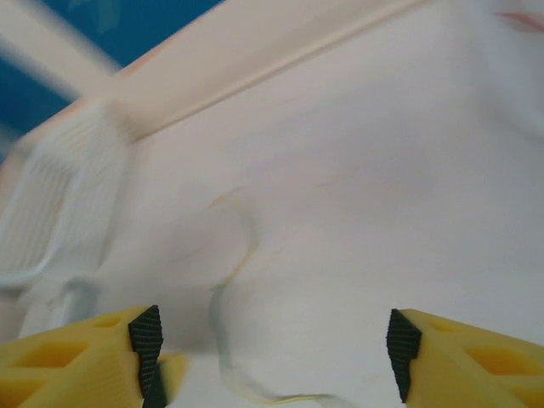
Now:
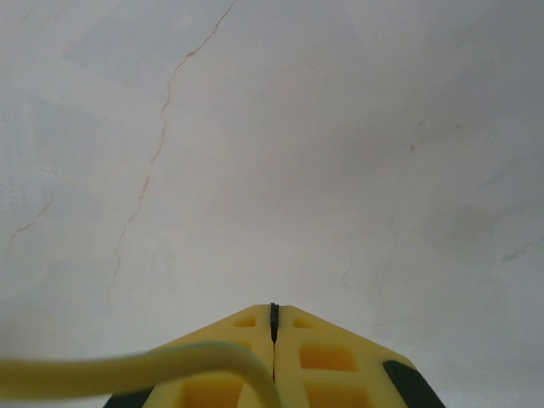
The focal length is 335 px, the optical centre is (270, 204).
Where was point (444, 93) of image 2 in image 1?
[472, 243]
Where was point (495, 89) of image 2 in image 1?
[500, 248]
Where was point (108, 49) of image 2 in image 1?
[273, 163]
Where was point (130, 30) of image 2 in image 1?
[290, 156]
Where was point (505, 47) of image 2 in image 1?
[507, 227]
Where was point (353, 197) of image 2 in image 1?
[411, 287]
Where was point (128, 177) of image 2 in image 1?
[269, 242]
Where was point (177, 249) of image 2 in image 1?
[293, 293]
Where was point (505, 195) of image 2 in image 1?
[498, 305]
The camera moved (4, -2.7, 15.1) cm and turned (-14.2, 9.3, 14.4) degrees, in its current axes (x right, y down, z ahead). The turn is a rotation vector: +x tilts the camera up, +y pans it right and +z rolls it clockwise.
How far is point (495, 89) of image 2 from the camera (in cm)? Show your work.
Same point in image 1: (500, 248)
Lens distortion: small
With the camera's turn undone = (500, 248) rotated by (14.2, -9.3, -14.4) degrees = (424, 117)
Disparity in x = 424 - 495 = -71 px
Pixels from centre = 424 - 270 = 154 px
Depth = (focal length × move right - pixels from centre × move ahead) / disparity = (335 × 4 - 154 × 15.1) / (-71) = (1340 - 2325.4) / (-71) = -985.4 / (-71) = 13.9 cm
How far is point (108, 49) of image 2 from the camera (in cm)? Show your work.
Same point in image 1: (273, 163)
Lens distortion: small
With the camera's turn undone = (273, 163) rotated by (14.2, -9.3, -14.4) degrees = (195, 81)
Disparity in x = 195 - 108 = 87 px
Pixels from centre = 195 - 270 = -75 px
Depth = (focal length × move right - pixels from centre × move ahead) / disparity = (335 × 4 - (-75) × 15.1) / 87 = (1340 - (-1132.5)) / 87 = 2472.5 / 87 = 28.4 cm
